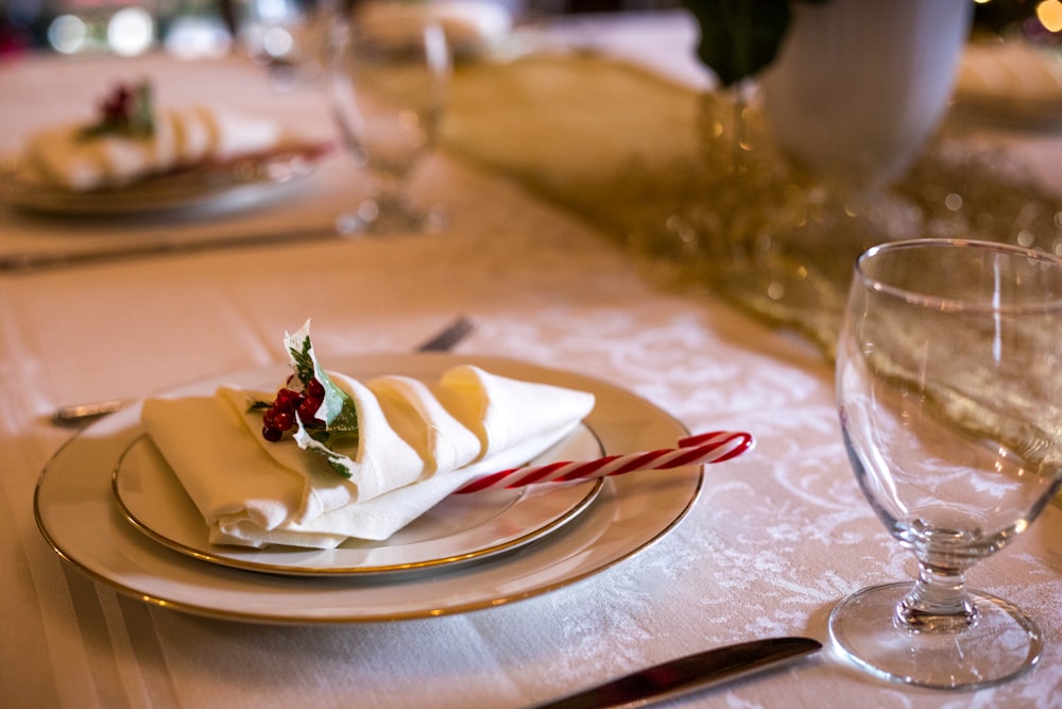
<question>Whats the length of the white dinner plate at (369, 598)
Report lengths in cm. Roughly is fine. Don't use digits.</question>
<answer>Twenty-four centimetres</answer>
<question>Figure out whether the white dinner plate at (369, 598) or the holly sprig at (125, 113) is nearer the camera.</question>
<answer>The white dinner plate</answer>
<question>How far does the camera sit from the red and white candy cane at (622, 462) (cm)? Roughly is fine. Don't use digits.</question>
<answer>Sixty-eight centimetres</answer>
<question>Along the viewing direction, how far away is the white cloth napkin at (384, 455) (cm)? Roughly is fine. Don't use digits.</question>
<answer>Sixty-five centimetres</answer>
